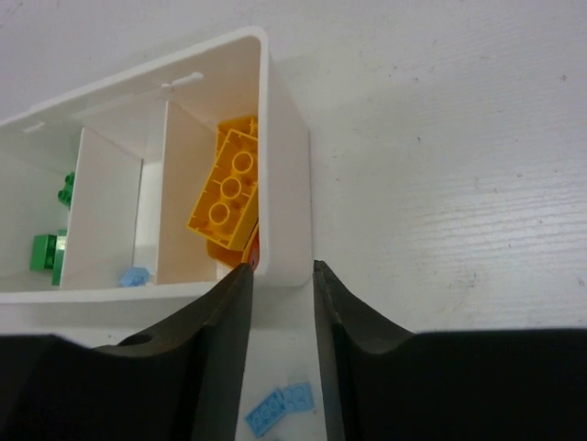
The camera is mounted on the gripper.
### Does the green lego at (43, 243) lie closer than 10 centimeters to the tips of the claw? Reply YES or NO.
NO

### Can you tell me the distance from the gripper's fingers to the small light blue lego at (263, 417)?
~14.1 centimeters

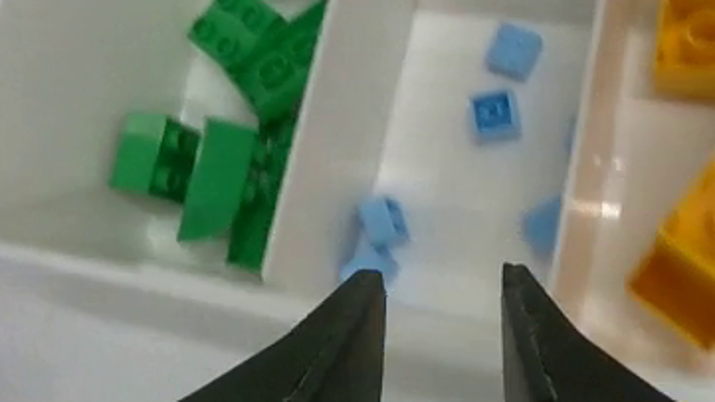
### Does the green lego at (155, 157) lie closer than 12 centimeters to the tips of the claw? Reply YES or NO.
NO

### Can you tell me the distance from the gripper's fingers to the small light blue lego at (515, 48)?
~15.5 centimeters

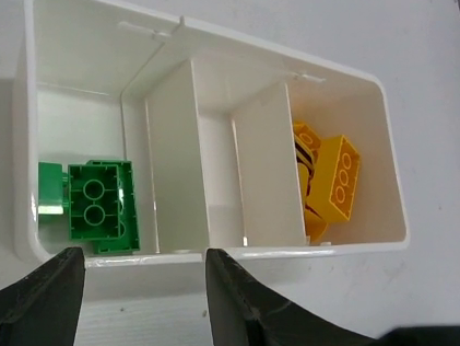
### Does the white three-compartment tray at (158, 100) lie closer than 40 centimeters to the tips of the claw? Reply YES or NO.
YES

